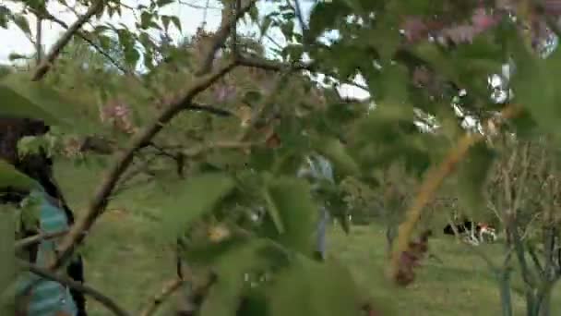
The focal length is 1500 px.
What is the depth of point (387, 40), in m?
3.06
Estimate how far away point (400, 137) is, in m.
2.87
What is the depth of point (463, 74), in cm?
294.4
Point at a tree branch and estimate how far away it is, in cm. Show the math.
Position in the image: (127, 160)
Edges: (50, 267), (231, 62)
Apparent span = √((231 − 50)² + (267 − 62)²) = 273 px
True span ≈ 66.0 cm
Distance = focal length × true span ÷ apparent span = 1500 × 66.0 ÷ 273 = 362.6 cm
